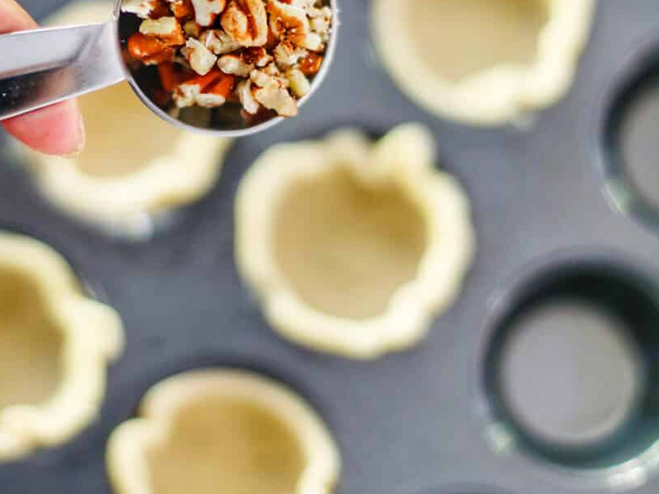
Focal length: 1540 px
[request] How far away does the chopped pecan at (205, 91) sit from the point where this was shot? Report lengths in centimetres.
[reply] 27 cm
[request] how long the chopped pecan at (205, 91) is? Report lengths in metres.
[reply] 0.01 m
